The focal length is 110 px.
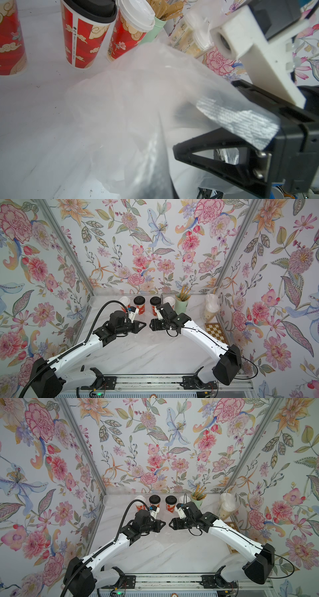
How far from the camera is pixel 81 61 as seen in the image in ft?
0.868

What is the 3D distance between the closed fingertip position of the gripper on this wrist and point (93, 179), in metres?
0.220

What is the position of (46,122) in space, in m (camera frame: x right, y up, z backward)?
(-0.219, -0.048, -0.219)

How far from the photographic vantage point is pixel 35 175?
0.617ft

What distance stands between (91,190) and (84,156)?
0.063 metres

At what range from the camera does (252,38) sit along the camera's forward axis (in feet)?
0.246

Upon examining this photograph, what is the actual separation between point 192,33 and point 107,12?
15.51 inches

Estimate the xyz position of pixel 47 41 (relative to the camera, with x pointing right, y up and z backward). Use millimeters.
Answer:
(-269, 127, -271)

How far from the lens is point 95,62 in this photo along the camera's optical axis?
0.327 metres

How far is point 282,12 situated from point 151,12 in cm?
25.4

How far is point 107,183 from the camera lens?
0.793 feet

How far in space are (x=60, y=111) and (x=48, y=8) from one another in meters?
0.276

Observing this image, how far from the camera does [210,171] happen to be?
108 millimetres

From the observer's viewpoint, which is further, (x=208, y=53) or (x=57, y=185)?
(x=208, y=53)

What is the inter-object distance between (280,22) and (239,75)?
0.610 metres

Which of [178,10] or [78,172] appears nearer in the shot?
[78,172]

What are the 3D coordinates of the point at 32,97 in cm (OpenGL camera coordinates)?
(-24.8, 0.0, -22.1)

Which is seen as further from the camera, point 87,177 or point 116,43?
point 116,43

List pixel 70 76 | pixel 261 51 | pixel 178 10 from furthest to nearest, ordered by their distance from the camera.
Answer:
pixel 178 10, pixel 70 76, pixel 261 51

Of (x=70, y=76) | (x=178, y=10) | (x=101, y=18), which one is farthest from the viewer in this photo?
(x=178, y=10)

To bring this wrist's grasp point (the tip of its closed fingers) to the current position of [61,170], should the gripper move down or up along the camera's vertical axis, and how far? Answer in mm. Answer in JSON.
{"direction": "down", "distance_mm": 79}

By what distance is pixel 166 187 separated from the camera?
2.42 inches

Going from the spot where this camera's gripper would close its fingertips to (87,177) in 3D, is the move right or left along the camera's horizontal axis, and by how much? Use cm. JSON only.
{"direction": "left", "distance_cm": 14.3}

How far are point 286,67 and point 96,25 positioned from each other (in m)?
0.248

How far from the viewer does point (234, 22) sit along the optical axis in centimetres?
7.5

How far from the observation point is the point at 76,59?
0.259 meters

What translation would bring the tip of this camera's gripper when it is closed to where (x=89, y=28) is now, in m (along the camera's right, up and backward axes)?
(-0.117, 0.161, -0.095)
